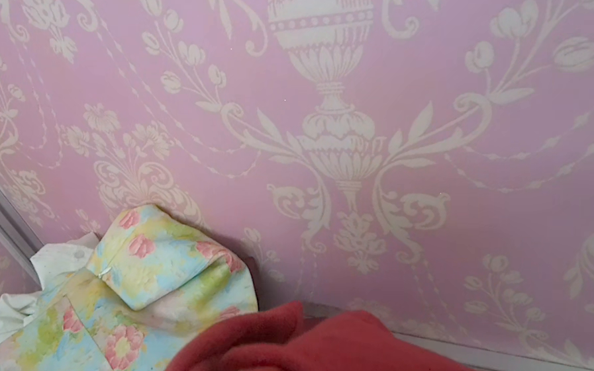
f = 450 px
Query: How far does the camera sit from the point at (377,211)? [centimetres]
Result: 46.2 centimetres from the camera.
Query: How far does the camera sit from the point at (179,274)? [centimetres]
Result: 50.2 centimetres from the camera.
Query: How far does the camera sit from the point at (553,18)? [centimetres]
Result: 30.8 centimetres from the camera.
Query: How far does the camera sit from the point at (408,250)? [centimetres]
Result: 48.5 centimetres from the camera.
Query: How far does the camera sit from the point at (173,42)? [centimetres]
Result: 39.8 centimetres from the camera.
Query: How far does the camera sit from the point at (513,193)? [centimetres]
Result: 40.2 centimetres from the camera.
